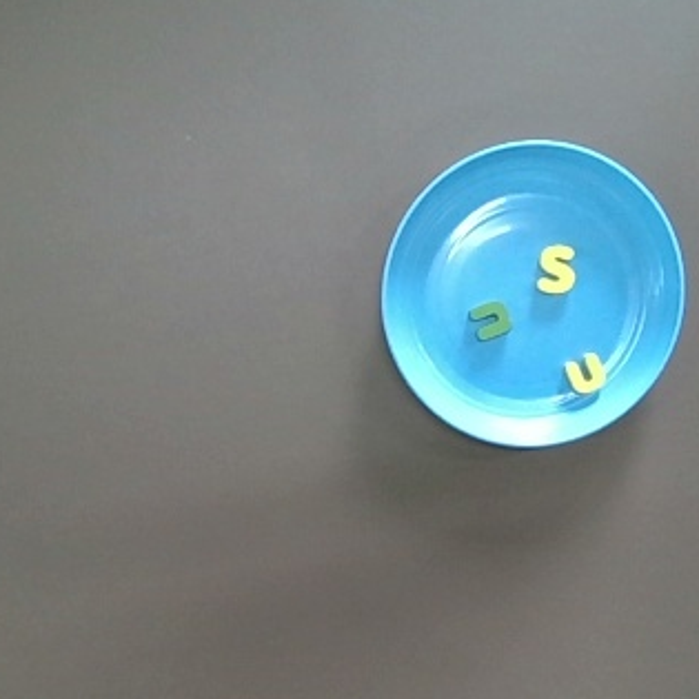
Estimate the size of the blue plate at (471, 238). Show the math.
Actual size ≈ 19.7 cm
Opposite edges: (422, 404), (642, 185)
Size in the image = sqrt((642 - 422)^2 + (404 - 185)^2) = 310 px
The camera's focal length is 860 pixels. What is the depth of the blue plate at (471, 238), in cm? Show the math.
Depth = focal length * actual size / size in the image = 860 * 19.7 / 310 = 54.7 cm
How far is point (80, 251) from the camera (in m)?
0.575
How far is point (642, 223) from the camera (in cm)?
55.4
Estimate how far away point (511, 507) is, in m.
0.601
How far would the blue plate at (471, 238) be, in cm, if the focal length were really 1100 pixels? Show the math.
Depth = focal length * actual size / size in the image = 1100 * 19.7 / 310 = 69.9 cm
